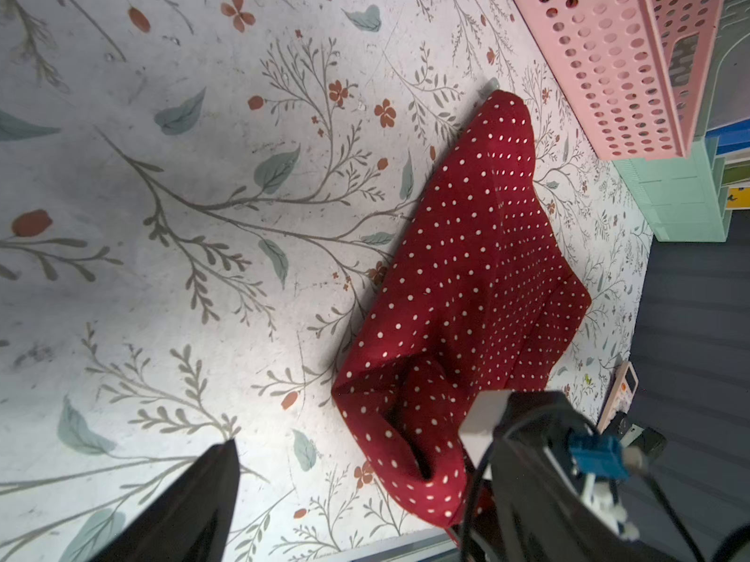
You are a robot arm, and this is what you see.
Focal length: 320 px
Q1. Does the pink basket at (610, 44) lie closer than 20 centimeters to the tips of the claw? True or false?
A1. false

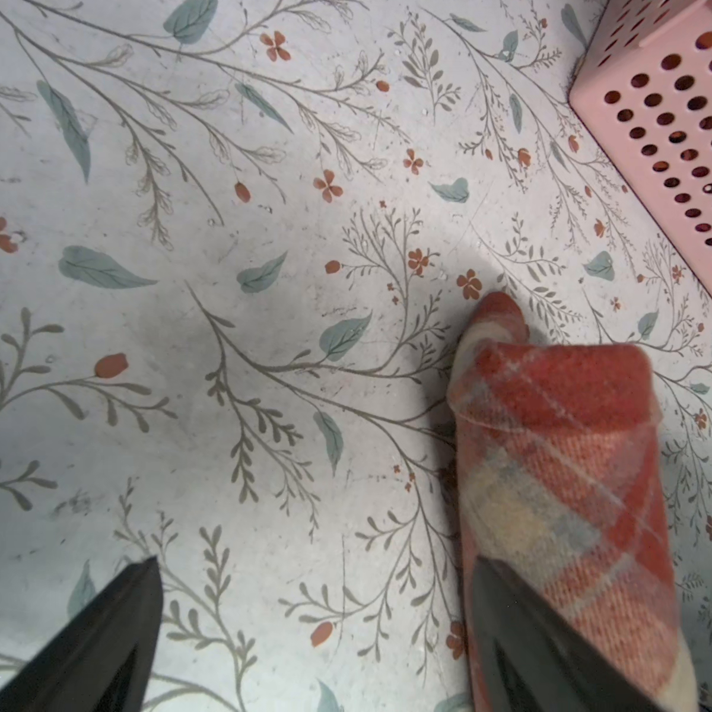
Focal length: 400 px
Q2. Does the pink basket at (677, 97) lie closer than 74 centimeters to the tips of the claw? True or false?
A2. true

